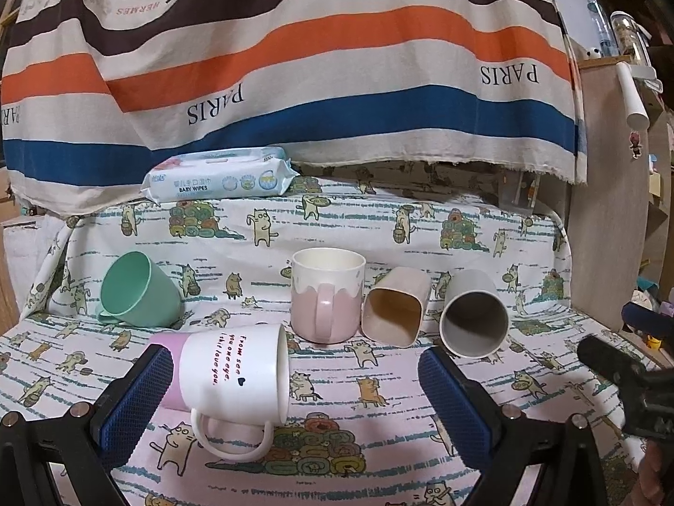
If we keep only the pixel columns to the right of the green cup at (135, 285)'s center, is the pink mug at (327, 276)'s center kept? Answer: Yes
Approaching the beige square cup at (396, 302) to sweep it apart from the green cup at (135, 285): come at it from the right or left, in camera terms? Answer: Left
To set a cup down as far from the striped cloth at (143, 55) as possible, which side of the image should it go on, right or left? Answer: Right
